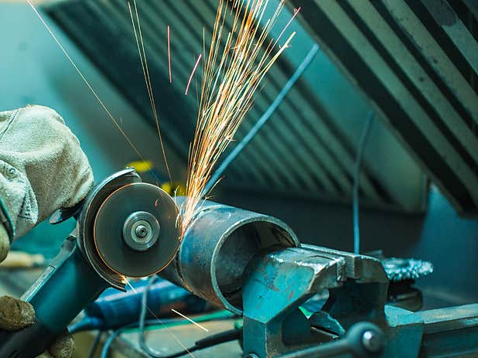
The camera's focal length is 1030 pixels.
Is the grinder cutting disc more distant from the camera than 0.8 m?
yes
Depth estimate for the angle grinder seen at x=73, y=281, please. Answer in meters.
1.33 m
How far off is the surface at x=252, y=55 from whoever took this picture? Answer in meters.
1.94 m
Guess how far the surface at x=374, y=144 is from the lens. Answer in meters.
1.93 m
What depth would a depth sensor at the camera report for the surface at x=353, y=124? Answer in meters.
1.95 m
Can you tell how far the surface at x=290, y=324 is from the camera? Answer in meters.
1.28 m
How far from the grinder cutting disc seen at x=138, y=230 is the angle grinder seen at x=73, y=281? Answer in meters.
0.12 m
